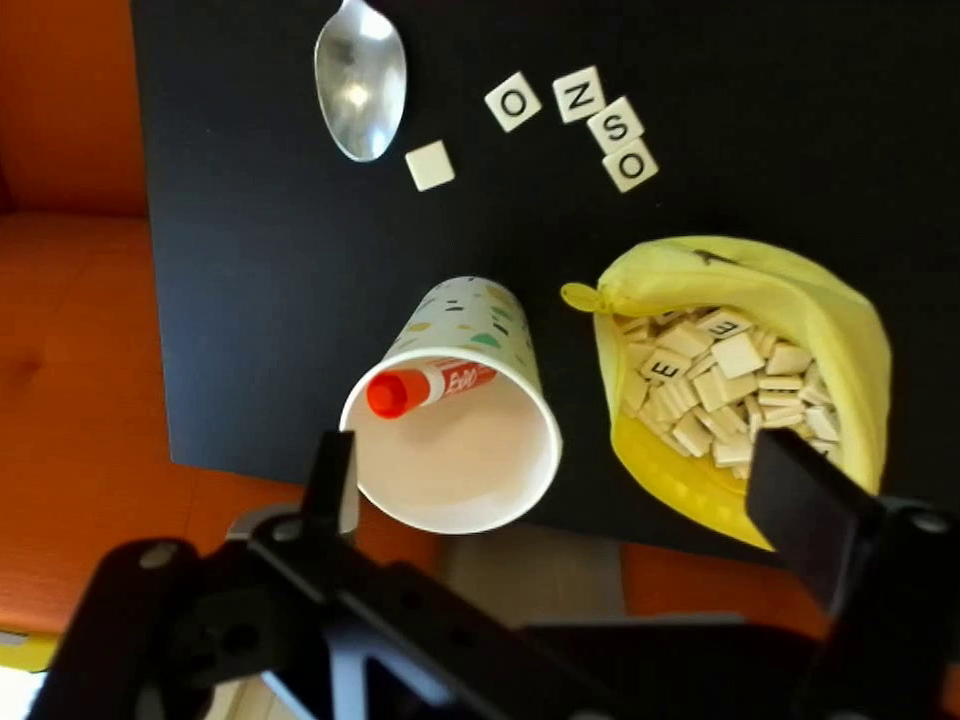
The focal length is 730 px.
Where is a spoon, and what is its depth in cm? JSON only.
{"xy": [362, 85], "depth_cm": 32.0}
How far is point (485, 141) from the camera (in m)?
0.336
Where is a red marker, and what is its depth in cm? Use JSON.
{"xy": [427, 389], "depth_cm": 29.1}
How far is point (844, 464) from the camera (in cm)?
33.2
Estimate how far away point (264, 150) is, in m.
0.353
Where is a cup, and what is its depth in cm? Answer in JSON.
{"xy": [486, 318], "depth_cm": 31.5}
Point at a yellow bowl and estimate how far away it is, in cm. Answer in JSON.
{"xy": [860, 370], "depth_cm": 30.9}
